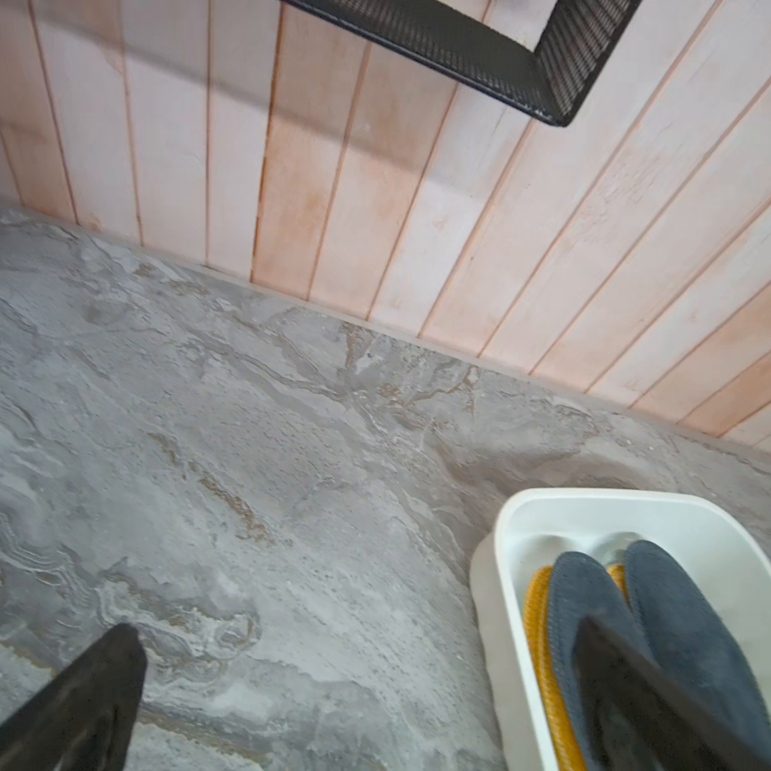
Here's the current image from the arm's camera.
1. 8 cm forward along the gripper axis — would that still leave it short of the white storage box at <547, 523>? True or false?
True
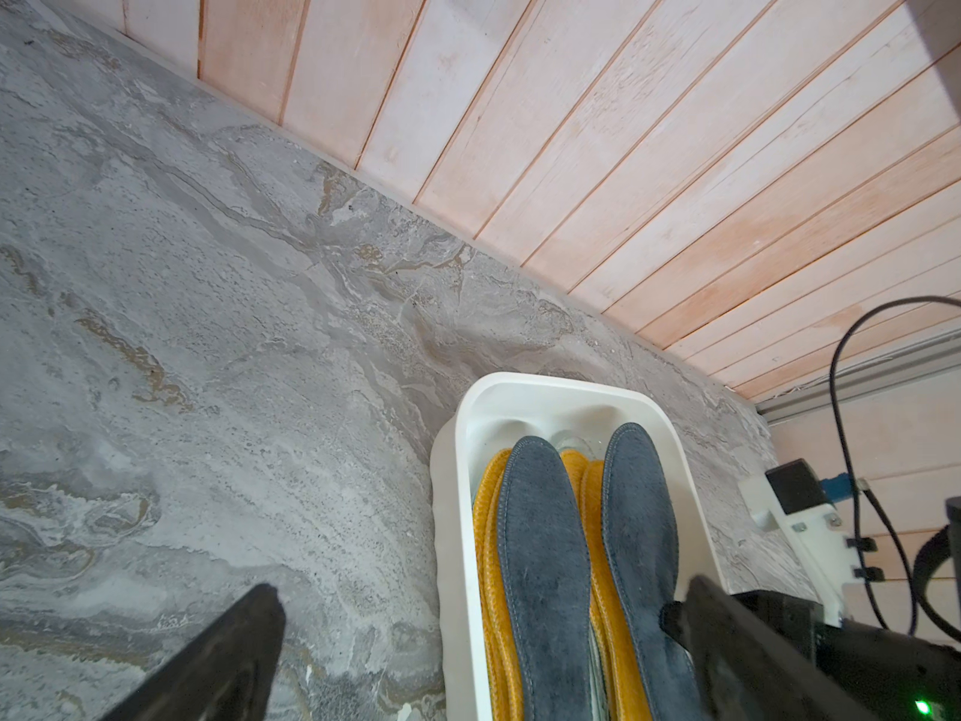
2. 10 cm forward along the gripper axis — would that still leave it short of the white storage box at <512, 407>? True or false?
True
